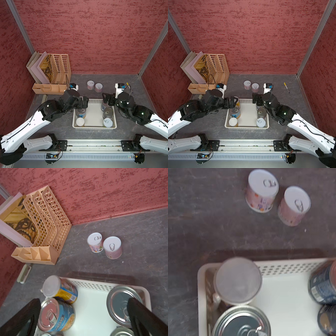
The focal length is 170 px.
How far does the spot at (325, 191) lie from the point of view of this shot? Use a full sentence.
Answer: The distance between the lens and the spot at (325, 191) is 55.5 cm.
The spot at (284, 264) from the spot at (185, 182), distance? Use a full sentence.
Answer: Measured point to point, the spot at (284, 264) and the spot at (185, 182) are 30.7 cm apart.
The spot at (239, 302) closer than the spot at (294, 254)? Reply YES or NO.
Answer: YES
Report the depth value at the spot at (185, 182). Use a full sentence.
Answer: The depth of the spot at (185, 182) is 48.1 cm.
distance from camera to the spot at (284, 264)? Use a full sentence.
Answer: Along the camera's viewing axis, the spot at (284, 264) is 34.8 cm out.
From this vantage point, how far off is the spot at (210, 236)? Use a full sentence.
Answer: In this image, the depth of the spot at (210, 236) is roughly 43.7 cm.
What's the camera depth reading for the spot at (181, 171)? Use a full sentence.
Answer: The distance between the lens and the spot at (181, 171) is 49.1 cm.
